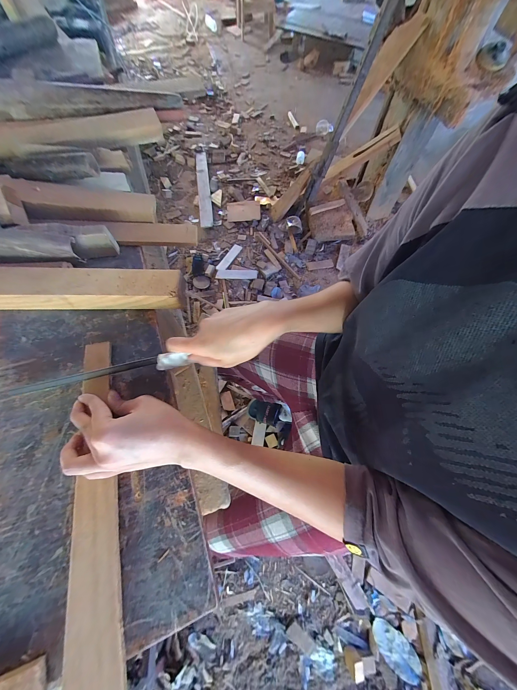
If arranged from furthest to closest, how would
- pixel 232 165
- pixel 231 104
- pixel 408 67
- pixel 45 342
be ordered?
pixel 231 104, pixel 232 165, pixel 408 67, pixel 45 342

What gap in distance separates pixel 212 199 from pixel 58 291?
134.7 cm

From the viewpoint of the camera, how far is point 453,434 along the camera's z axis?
0.18m

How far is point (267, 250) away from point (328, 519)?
1230 mm

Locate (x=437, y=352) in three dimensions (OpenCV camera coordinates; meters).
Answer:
(0.156, 0.007, 0.195)

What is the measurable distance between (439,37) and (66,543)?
5.250ft

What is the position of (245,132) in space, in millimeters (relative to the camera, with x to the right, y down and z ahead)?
(-99, -1617, 1708)

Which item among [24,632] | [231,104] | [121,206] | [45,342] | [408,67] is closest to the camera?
[24,632]

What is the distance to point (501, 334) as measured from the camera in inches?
6.22

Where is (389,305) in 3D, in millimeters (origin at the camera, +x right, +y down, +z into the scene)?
(132, -40, 226)

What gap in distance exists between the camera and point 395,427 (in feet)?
0.75

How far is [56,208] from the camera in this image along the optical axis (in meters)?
0.35

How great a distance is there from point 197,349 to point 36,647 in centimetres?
30.8

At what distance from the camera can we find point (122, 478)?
0.855ft

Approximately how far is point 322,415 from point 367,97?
131.3 cm

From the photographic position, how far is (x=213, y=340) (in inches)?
10.01

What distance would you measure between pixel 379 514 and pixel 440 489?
0.08 m

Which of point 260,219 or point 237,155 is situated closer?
point 260,219

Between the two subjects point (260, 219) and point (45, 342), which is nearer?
point (45, 342)

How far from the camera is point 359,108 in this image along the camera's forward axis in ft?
3.10

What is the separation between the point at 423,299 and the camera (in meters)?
0.20

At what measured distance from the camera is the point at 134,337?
0.32 m

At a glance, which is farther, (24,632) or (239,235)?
(239,235)
